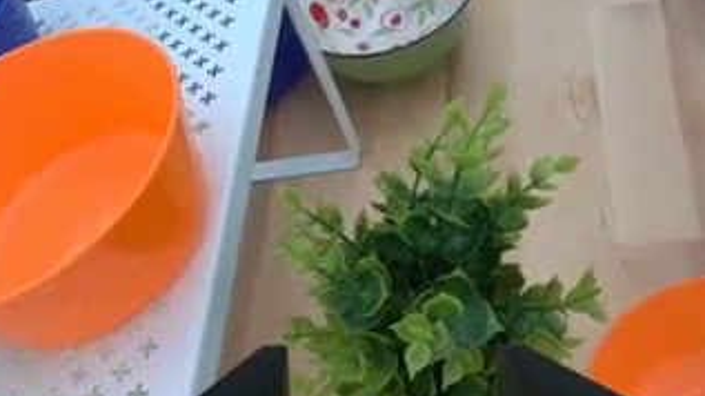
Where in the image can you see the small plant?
[428,305]

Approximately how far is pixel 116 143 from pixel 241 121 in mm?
50

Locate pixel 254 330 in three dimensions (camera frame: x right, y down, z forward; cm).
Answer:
(-5.7, 7.7, 41.1)

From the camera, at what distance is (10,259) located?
269mm

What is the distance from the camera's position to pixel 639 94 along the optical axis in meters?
0.445

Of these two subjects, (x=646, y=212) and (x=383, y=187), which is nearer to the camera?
(x=383, y=187)

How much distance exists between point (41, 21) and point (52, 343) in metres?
0.215

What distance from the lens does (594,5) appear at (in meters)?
0.505

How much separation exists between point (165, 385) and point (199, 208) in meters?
0.062

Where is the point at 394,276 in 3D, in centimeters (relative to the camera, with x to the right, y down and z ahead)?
(1.5, 2.8, 25.3)

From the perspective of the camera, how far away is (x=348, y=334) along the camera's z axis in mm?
247

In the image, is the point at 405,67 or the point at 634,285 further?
the point at 405,67

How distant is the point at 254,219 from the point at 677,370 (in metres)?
0.260

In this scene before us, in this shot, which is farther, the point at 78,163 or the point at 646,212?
the point at 646,212

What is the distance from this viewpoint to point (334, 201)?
0.457m

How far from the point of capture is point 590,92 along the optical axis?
17.99 inches

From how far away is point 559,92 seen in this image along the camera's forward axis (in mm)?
463

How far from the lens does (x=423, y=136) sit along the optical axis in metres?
0.470
